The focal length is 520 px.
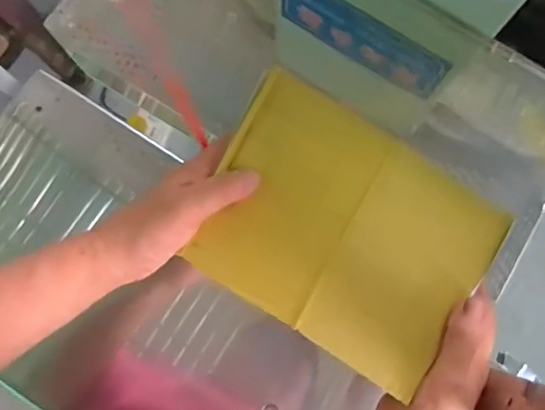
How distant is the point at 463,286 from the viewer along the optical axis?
1.231ft

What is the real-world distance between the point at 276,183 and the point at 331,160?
0.148 ft

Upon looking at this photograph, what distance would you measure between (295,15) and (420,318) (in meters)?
0.469

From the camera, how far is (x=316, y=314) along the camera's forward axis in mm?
372

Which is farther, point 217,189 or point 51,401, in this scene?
point 51,401

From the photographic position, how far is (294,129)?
39.6 centimetres

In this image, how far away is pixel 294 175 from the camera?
15.41 inches

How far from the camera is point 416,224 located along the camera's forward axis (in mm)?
384

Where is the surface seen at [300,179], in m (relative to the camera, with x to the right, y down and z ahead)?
(0.021, -0.019, 0.391)

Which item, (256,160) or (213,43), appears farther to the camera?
(213,43)

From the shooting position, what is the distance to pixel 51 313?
1.136ft

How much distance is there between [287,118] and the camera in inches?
15.62

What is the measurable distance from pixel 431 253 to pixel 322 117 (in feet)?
0.429

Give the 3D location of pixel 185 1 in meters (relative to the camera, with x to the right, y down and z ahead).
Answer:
(-0.190, -0.448, 1.159)

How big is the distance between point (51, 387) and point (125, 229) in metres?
0.332

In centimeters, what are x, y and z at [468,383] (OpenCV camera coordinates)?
(13.8, 12.5, 36.2)

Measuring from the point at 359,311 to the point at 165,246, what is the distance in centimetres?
14.5

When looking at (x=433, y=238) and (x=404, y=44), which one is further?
(x=404, y=44)

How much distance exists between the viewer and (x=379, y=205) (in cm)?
38.7

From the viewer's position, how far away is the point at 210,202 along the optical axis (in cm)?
37.2

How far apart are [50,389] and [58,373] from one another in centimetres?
2.9

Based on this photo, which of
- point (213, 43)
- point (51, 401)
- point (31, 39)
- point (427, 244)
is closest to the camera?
point (427, 244)

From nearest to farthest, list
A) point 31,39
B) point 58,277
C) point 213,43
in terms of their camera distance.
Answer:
1. point 58,277
2. point 31,39
3. point 213,43
